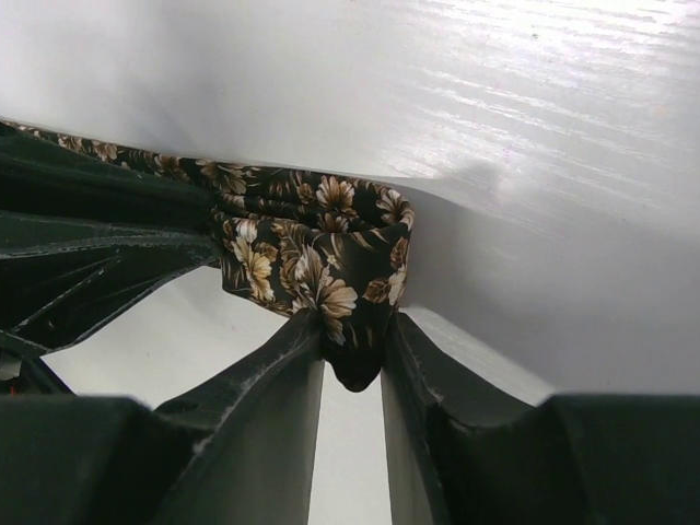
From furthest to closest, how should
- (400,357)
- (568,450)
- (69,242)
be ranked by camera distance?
(69,242) > (400,357) > (568,450)

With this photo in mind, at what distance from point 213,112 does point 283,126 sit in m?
0.040

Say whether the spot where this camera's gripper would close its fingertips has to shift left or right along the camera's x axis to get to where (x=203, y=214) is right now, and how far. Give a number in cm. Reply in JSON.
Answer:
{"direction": "left", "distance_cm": 6.1}

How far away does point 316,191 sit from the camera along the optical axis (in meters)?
0.164

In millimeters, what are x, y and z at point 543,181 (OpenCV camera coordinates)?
(51, -21, 123)

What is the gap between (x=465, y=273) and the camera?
14.6 centimetres

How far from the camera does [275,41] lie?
16.3cm

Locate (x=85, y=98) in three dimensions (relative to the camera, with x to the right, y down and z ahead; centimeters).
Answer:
(-14.1, -8.7, 25.2)

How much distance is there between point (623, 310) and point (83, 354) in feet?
1.311

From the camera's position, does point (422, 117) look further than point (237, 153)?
No

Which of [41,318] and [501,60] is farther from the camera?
[41,318]

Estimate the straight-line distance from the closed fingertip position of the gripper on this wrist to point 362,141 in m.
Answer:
0.057

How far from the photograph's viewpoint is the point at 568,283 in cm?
12.7

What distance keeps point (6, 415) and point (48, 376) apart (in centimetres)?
51.1

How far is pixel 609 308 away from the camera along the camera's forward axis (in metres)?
0.123

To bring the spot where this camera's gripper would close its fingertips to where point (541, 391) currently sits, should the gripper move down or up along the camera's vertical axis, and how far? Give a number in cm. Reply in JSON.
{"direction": "down", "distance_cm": 2.2}

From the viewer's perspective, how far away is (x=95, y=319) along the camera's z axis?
0.190 metres

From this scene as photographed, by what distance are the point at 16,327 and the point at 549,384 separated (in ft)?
0.613

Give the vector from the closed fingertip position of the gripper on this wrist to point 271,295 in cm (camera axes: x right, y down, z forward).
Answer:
(-2.8, -0.6, 1.7)

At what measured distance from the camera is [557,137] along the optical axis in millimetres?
117

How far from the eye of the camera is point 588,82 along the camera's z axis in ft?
0.357

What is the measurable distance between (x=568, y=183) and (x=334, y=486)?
7.17 inches

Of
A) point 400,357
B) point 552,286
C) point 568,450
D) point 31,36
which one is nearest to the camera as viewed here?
point 568,450

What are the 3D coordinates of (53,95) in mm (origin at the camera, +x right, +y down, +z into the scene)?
(-172, -97, 274)

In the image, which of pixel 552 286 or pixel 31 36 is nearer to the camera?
pixel 552 286

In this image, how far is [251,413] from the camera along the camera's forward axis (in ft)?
0.219

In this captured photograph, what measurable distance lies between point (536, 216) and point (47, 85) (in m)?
0.286
